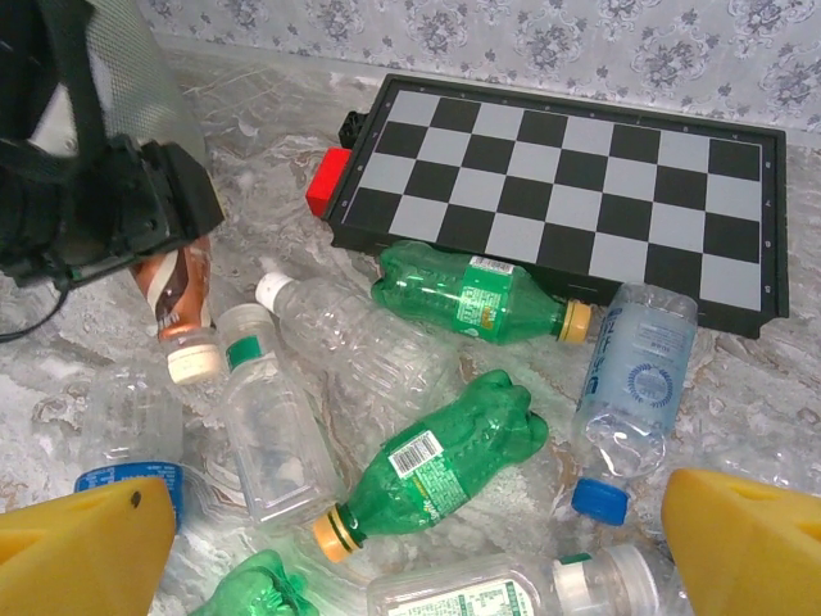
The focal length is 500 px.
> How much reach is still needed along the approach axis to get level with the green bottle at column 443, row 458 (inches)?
About 6.6 inches.
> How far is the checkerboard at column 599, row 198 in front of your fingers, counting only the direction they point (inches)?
About 13.1 inches.
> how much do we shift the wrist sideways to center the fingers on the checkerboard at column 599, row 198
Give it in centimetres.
15.2 centimetres right.
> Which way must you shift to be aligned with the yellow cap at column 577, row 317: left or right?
Right.
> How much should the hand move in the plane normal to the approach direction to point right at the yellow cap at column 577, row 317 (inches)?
4.6 inches right / 3.4 inches down.
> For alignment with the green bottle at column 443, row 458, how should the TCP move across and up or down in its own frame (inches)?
0.7 inches right / 5.5 inches down.
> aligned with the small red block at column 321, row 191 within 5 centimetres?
No.
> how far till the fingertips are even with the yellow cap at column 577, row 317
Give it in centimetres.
About 24.9 centimetres.
